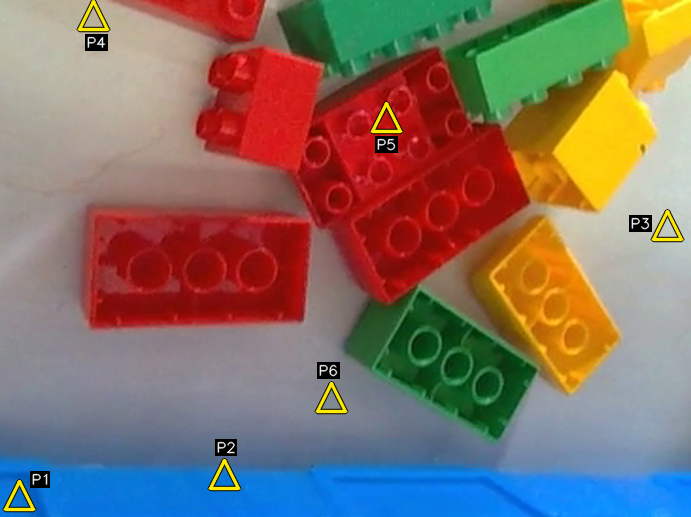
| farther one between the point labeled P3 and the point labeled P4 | the point labeled P3 |
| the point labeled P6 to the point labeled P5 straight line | 9.9 cm |
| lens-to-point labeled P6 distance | 26.4 cm |
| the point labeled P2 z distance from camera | 21.9 cm |
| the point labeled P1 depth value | 18.3 cm |
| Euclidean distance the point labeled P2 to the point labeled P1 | 5.8 cm |
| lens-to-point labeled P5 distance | 23.1 cm |
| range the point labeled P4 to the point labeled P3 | 24.8 cm |
